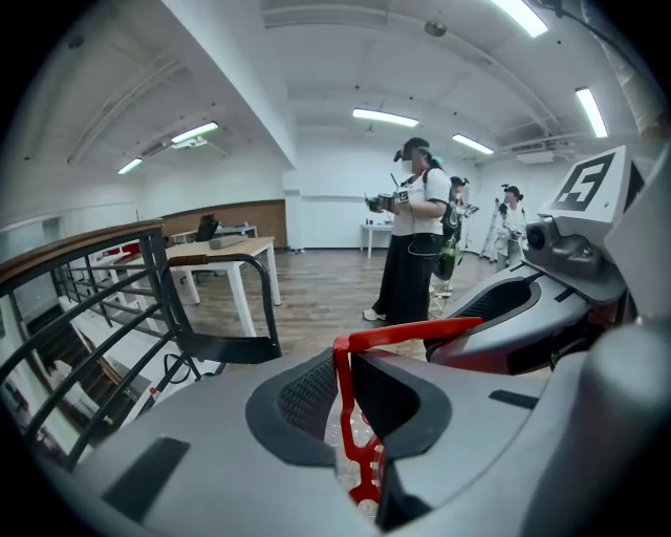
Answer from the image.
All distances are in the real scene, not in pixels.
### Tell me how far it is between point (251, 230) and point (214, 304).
2.88 metres.

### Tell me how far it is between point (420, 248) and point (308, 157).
3.86 metres.

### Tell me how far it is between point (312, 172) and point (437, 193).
3.65 metres.

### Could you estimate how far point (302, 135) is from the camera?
3.30 metres.

